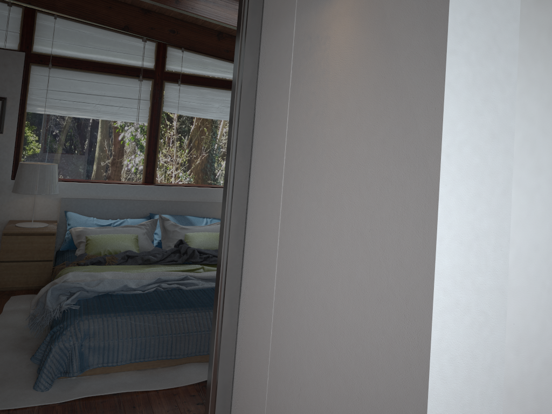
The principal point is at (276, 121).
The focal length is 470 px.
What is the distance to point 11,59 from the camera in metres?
4.69

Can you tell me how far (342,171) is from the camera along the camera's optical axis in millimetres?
957

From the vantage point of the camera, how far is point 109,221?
15.7 feet

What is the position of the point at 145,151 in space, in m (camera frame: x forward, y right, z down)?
(5.33, -1.47, 0.34)

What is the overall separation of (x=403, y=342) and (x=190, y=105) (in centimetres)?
495

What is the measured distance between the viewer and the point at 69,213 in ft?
15.5

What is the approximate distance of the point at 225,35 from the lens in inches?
229

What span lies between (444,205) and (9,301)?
412 cm

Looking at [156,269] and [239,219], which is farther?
[156,269]

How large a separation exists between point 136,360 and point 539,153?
248 centimetres

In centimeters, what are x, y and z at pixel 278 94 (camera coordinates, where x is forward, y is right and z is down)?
(128, 1, -7)

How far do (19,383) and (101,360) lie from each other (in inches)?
16.5

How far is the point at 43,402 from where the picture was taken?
95.1 inches

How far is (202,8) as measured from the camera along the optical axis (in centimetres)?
425

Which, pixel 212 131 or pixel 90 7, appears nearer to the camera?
pixel 90 7

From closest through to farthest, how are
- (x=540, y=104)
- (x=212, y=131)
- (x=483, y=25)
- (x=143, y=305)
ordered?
1. (x=483, y=25)
2. (x=540, y=104)
3. (x=143, y=305)
4. (x=212, y=131)

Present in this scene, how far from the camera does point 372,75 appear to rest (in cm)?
90

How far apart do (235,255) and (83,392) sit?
1809 mm

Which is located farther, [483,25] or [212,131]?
[212,131]

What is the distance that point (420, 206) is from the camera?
743 mm

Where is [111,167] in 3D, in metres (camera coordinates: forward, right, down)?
(5.19, -1.82, 0.50)

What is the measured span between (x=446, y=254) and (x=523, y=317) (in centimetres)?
111

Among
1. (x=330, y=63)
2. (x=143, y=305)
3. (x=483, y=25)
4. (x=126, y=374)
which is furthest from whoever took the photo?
(x=143, y=305)
